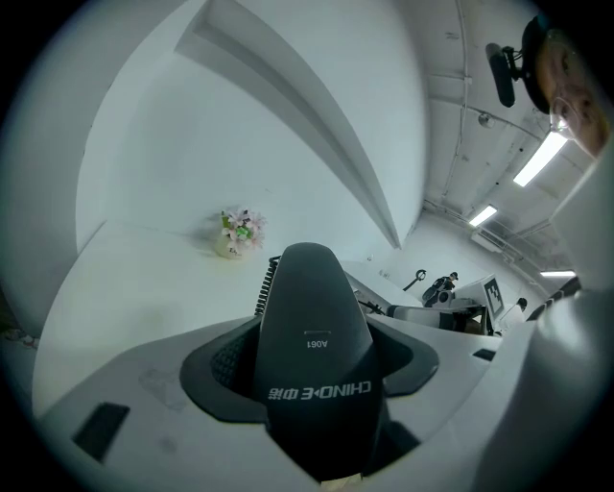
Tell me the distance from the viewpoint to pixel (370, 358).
60 mm
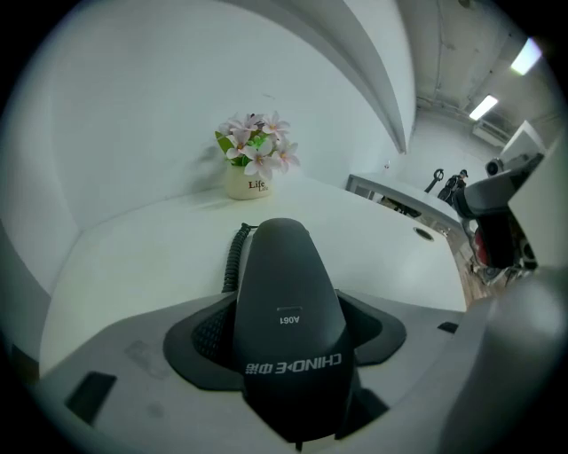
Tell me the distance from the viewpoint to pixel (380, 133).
1040 mm
